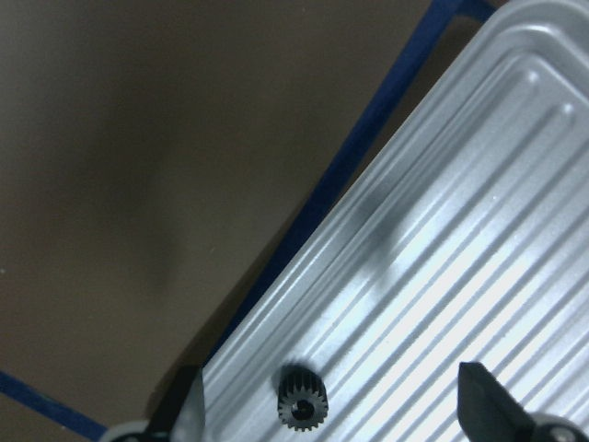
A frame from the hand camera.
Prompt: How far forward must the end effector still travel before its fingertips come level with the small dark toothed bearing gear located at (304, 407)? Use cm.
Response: About 1.9 centimetres.

